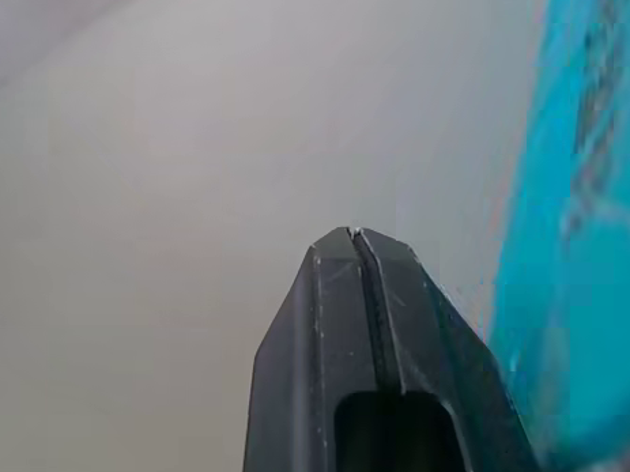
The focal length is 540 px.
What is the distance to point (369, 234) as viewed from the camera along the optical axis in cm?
8.4

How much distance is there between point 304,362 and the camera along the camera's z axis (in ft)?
0.211

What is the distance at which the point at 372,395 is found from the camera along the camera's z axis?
2.37 inches

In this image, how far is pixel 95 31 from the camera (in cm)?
19.5

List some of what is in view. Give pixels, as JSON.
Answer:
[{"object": "blue wall", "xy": [623, 206]}]

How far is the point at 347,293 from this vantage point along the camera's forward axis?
7.1cm

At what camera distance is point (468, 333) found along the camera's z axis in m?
0.069
